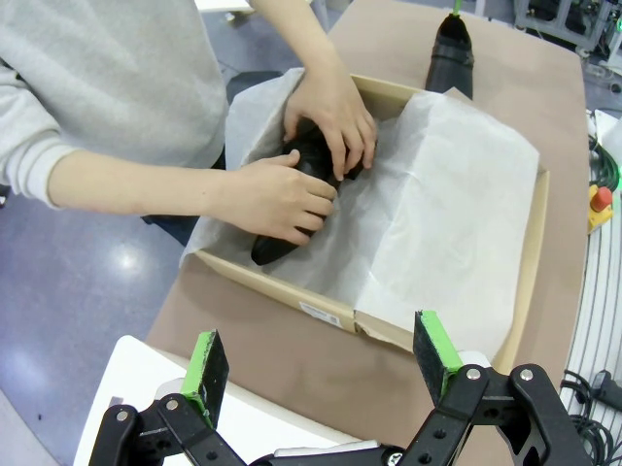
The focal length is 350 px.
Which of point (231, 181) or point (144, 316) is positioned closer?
point (231, 181)

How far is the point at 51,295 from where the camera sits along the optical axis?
1.707 metres

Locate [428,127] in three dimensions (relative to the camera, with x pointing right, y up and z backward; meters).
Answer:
(0.150, 0.143, -0.425)

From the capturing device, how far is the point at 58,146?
0.366 metres

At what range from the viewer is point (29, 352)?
159.0 centimetres

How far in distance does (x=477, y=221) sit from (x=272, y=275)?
0.295 m

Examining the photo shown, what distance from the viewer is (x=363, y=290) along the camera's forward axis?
35.7cm

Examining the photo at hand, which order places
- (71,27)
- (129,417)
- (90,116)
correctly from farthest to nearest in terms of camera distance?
(90,116) > (71,27) > (129,417)

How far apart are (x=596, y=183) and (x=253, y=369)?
0.757 m

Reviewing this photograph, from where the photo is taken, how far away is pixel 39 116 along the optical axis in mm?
352

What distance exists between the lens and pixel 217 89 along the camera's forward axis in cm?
63.5

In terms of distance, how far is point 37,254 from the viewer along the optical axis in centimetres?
184.3

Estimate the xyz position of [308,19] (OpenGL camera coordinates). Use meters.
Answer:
(-0.005, 0.309, -0.435)

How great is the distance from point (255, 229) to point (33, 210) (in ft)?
8.335

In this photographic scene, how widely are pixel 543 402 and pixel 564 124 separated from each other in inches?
26.74

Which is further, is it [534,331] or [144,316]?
[144,316]

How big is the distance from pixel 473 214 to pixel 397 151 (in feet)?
0.439

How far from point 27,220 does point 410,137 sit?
2.687 metres

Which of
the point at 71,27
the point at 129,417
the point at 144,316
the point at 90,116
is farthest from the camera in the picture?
the point at 144,316

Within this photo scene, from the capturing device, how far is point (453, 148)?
0.424 m

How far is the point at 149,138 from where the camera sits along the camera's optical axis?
54.1cm

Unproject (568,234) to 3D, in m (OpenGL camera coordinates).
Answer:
(0.409, 0.006, -0.460)

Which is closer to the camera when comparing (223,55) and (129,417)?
(129,417)
